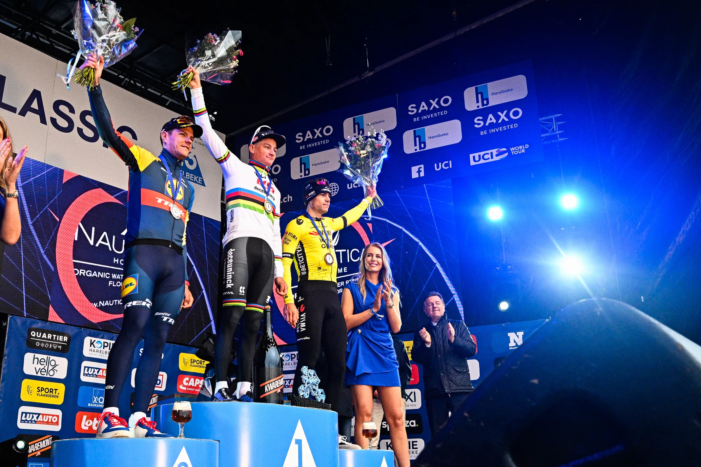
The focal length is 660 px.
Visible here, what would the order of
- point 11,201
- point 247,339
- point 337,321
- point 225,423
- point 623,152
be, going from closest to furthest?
1. point 11,201
2. point 225,423
3. point 247,339
4. point 337,321
5. point 623,152

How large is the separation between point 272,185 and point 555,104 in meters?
5.63

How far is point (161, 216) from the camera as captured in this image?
3.57 m

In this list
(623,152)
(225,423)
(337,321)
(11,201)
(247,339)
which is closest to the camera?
(11,201)

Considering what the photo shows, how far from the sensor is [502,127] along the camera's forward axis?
908 cm

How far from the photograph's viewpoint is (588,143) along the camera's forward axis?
864 centimetres

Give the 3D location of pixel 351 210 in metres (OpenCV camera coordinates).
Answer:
(0.00, -0.19, 5.68)

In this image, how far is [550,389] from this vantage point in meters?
1.08

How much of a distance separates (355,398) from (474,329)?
3928 mm

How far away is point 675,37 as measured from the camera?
705 cm

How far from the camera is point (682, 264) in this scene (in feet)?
21.2

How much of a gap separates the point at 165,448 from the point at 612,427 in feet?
7.55

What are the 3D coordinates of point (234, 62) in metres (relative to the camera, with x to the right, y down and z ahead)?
(-0.82, -1.20, 4.59)

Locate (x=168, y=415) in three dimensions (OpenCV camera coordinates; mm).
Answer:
(-902, 899, 3197)

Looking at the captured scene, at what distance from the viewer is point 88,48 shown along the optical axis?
11.3ft

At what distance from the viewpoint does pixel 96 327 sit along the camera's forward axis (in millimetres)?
8416

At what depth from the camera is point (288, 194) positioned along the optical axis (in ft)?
34.0

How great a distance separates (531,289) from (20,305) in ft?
20.8

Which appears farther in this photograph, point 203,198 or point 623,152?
point 203,198

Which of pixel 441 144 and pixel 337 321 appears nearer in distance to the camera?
pixel 337 321

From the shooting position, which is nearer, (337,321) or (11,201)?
(11,201)

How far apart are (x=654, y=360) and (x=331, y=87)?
33.2 feet

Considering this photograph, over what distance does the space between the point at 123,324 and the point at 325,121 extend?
7.54 meters
